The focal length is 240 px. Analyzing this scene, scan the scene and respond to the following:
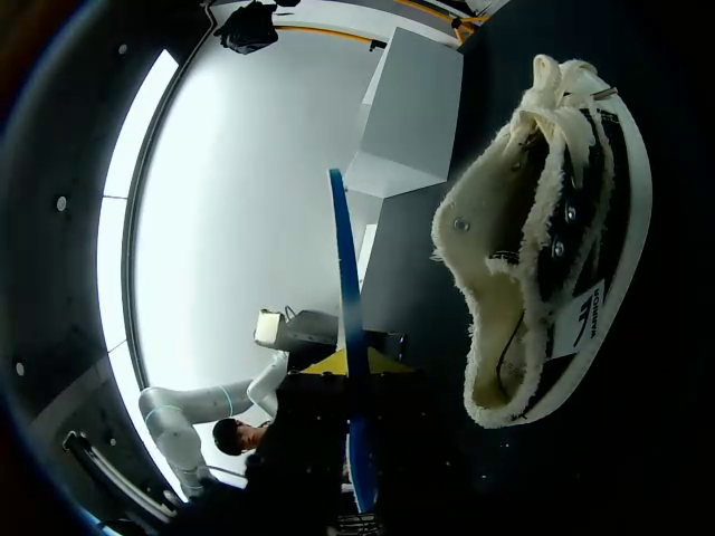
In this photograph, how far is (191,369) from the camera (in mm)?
1395

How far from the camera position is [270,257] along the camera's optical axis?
4.776ft

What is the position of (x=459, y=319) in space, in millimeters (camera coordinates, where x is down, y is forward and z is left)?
(60, 241, -111)

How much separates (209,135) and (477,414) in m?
1.92

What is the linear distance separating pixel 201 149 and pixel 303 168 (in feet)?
2.66

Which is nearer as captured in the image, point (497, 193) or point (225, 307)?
point (497, 193)

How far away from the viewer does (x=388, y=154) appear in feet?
0.99

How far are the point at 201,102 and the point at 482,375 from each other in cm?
215.8

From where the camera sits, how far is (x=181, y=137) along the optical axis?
1.20 m

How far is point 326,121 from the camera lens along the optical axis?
1.36 meters

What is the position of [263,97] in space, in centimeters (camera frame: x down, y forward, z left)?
(-120.7, 125.9, 69.3)

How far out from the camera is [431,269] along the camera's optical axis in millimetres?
328

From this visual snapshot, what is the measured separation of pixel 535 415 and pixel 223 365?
1.90m

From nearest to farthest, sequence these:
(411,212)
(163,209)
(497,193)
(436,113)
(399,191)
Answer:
(497,193), (436,113), (411,212), (399,191), (163,209)

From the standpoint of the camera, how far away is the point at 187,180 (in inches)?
49.86

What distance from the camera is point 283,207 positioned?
1.42 meters

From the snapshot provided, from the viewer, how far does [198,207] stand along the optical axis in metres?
1.31

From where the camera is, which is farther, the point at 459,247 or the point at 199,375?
the point at 199,375

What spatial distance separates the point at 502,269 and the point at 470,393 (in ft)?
0.30

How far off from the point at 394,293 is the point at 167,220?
174.2 cm

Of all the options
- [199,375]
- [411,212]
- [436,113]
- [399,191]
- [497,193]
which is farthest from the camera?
[199,375]

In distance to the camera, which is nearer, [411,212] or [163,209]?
[411,212]

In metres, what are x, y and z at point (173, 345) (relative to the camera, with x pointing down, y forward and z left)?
(0.631, 1.350, 1.476)
